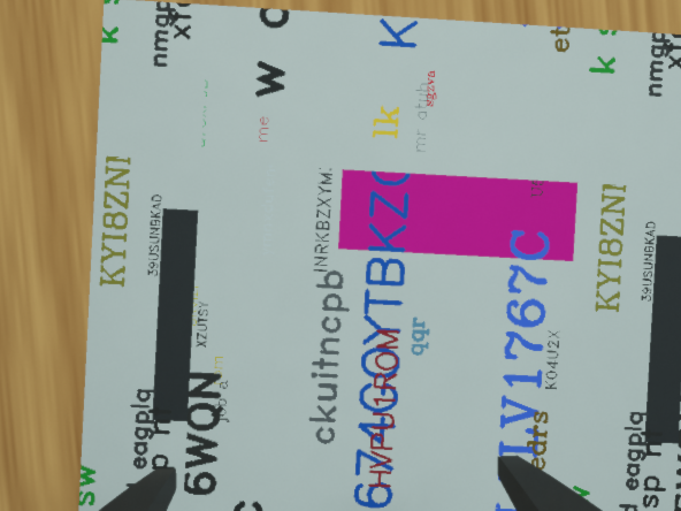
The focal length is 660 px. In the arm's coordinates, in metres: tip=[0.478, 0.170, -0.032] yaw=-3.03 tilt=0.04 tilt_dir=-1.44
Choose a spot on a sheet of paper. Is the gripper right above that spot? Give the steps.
Sheet of paper: at (400, 261)
Where the gripper would land: (337, 431)
Error right in the picture ≈ 0.020 m
Error up in the picture ≈ 0.050 m
Picture right, in the arm's axes = (cos(yaw), sin(yaw)) = (cos(-3.03), sin(-3.03)) = (-0.994, -0.111)
Picture up, in the arm's axes = (-sin(yaw), cos(yaw)) = (0.111, -0.994)
Move = error right × picture right + error up × picture up = 0.020 × (-0.994, -0.111) + 0.050 × (0.111, -0.994) = (-0.014, -0.052) m
Goal = tip + move = (0.478, 0.170) + (-0.014, -0.052) = (0.464, 0.118) m
Distance to move = √((-0.014)² + (-0.052)²) = 0.054 m
Lined up (within 0.02 m)? 0.054 ≥ 0.02, so no
